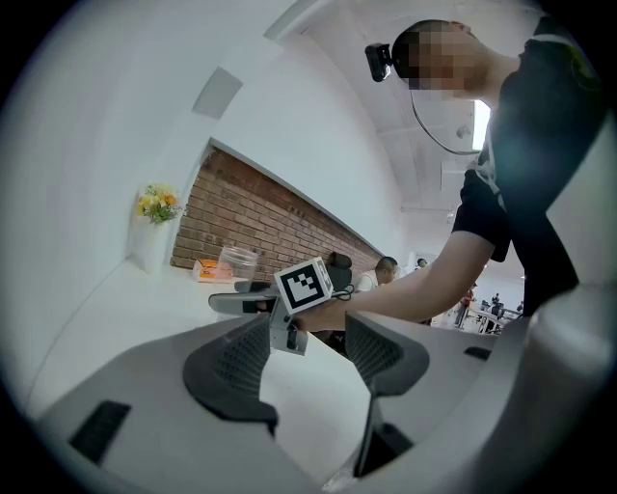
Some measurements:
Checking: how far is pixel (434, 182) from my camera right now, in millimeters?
Approximately 2370 mm.

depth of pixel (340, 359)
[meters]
Roughly 0.326 m.

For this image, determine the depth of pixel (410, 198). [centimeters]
I'd estimate 306.7 cm.

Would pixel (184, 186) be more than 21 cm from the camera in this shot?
yes

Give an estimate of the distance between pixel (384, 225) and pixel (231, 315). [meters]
~2.698 m

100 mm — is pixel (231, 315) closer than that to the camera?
no

